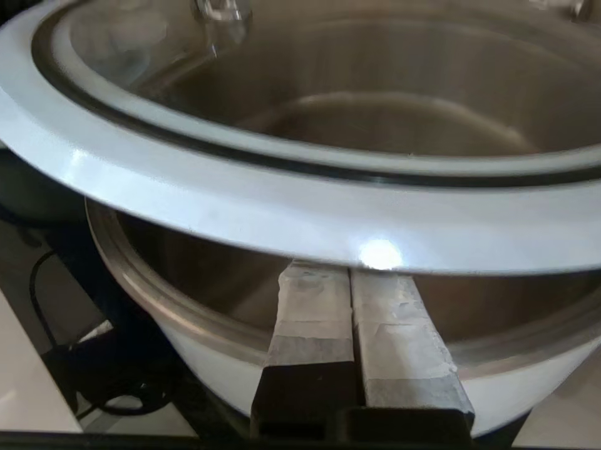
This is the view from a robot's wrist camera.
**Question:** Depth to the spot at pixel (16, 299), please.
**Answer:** approx. 30.9cm

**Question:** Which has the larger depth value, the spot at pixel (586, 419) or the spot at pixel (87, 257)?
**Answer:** the spot at pixel (87, 257)

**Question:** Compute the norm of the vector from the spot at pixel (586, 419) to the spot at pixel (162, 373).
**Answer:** approx. 25.4cm

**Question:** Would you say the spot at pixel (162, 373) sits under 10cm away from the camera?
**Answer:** no

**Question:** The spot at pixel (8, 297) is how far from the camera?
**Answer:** approx. 31.2cm

